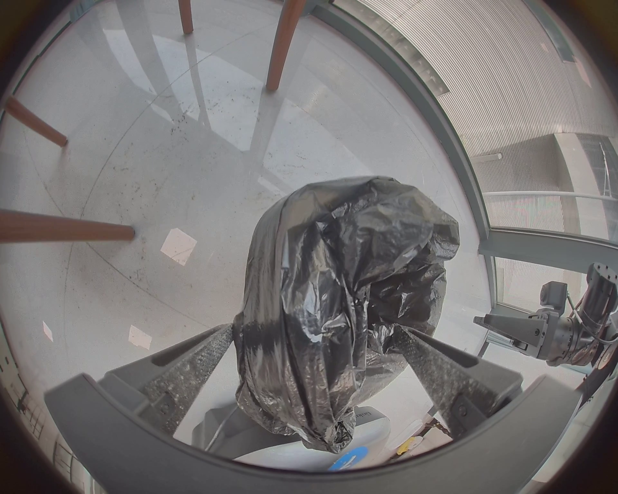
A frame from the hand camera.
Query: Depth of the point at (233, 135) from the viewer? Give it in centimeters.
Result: roughly 25.5 cm
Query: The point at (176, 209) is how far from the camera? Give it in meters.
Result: roughly 0.253 m
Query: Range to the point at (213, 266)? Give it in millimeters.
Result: roughly 290 mm
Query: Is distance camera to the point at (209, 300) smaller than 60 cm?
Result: yes
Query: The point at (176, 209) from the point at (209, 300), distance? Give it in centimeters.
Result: roughly 18.6 cm
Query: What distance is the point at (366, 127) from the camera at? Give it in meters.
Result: roughly 0.344 m
